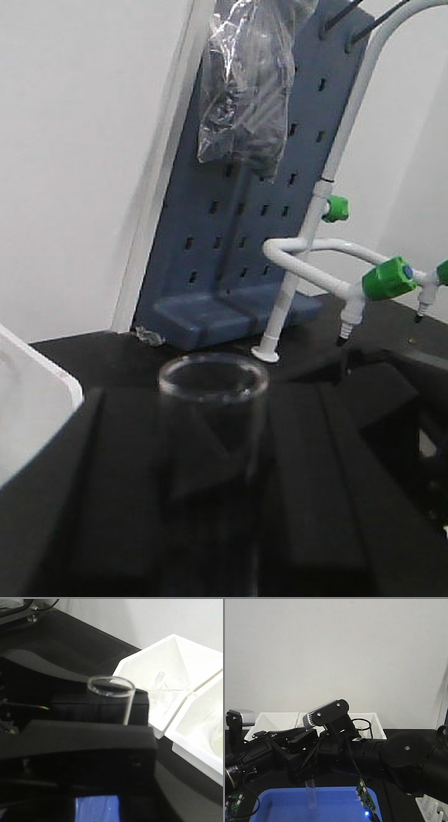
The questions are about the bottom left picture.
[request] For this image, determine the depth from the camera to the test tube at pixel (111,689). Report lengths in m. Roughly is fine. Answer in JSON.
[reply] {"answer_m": 0.10}
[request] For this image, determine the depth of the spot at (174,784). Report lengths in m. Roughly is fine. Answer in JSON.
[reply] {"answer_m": 0.08}
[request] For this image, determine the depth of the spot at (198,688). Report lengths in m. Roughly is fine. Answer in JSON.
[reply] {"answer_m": 0.43}
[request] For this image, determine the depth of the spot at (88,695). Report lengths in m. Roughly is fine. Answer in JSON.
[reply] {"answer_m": 0.10}
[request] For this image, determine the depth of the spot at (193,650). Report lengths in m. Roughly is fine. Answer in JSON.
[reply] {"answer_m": 0.56}
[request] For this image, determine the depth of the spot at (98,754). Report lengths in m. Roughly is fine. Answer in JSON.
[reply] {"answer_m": 0.07}
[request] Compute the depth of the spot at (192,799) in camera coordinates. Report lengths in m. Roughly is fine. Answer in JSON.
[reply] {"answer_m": 0.08}
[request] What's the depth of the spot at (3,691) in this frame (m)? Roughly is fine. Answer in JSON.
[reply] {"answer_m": 0.12}
